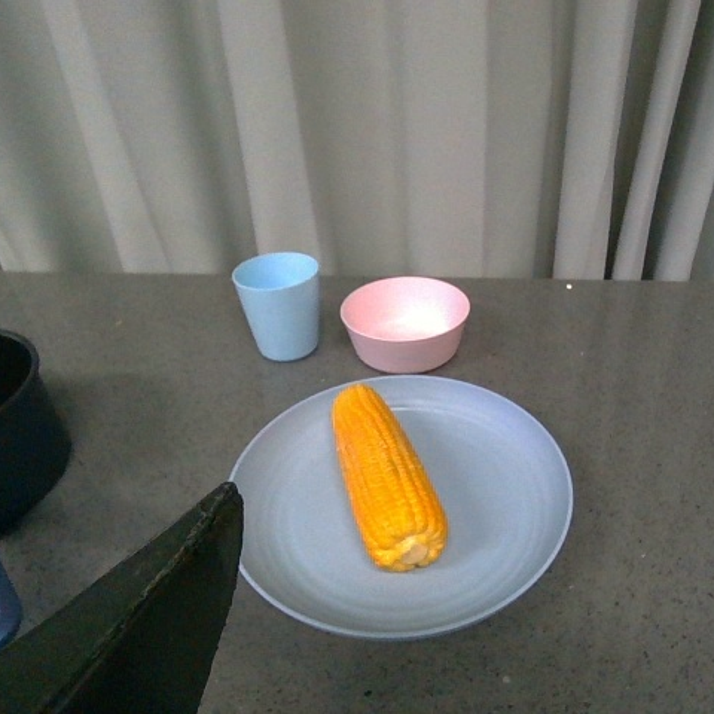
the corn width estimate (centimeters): 5
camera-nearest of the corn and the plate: corn
